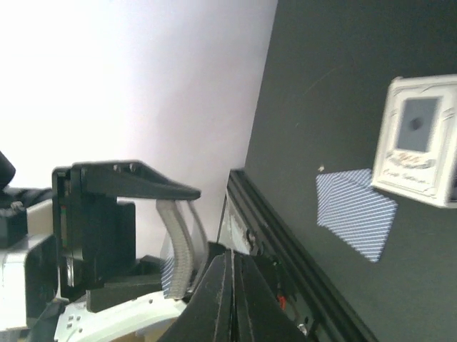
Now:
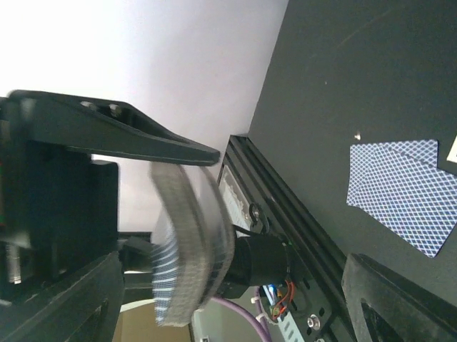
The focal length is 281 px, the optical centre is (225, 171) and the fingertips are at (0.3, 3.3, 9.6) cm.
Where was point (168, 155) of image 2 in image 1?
[166, 195]
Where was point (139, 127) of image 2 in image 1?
[147, 178]
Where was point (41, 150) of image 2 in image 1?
[89, 197]
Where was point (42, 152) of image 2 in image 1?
[90, 198]
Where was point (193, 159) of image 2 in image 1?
[183, 197]
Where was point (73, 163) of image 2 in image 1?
[107, 204]
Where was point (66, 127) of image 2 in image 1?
[104, 182]
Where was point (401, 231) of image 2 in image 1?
[353, 243]
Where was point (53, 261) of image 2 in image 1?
[94, 270]
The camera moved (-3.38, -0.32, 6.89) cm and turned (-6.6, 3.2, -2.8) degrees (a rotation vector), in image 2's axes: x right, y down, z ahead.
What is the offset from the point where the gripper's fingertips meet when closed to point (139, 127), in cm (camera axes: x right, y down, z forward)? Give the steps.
Match in image 1: (147, 178)
Lens distortion: too large to triangulate
Depth ≈ 15.5 cm
Right of the camera = (x − centre x) × depth ÷ focal length = (139 − 225) × 15.5 ÷ 281 = -4.7 cm
Down from the camera = (y − centre y) × depth ÷ focal length = (127 − 171) × 15.5 ÷ 281 = -2.4 cm
From the fingertips = (right, down, depth) − fingertips = (-4.7, -2.4, 15.5) − (0.3, 3.3, 9.6) = (-5.0, -5.7, 5.9) cm
Would closing now pinch that exact spot? no
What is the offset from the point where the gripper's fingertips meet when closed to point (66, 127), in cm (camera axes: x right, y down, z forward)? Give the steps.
Match in image 1: (104, 182)
Lens distortion: too large to triangulate
Depth ≈ 11.5 cm
Right of the camera = (x − centre x) × depth ÷ focal length = (66 − 225) × 11.5 ÷ 281 = -6.5 cm
Down from the camera = (y − centre y) × depth ÷ focal length = (127 − 171) × 11.5 ÷ 281 = -1.8 cm
From the fingertips = (right, down, depth) − fingertips = (-6.5, -1.8, 11.5) − (0.3, 3.3, 9.6) = (-6.8, -5.1, 1.9) cm
Would closing now pinch that exact spot? no
